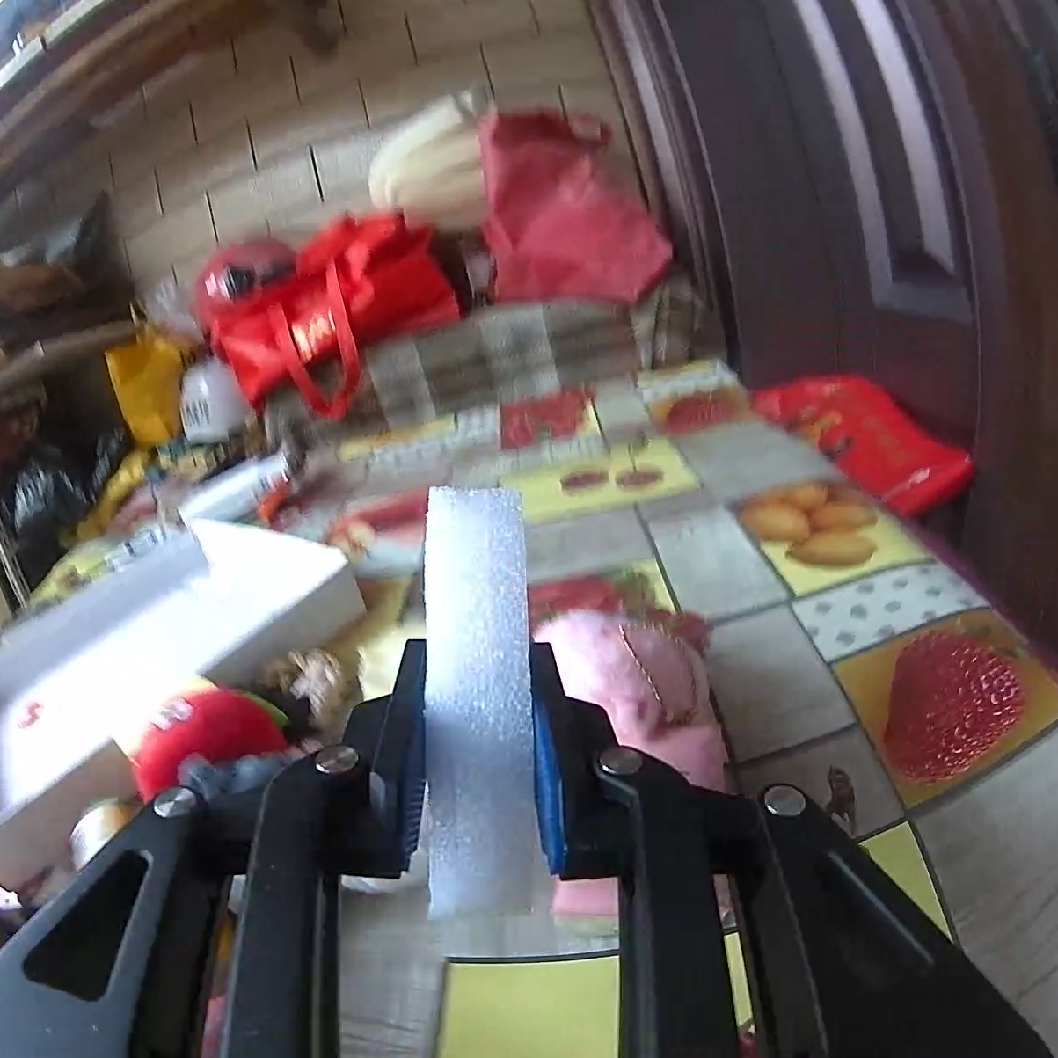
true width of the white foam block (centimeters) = 2.1
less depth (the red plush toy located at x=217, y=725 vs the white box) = red plush toy
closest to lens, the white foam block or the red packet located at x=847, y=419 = white foam block
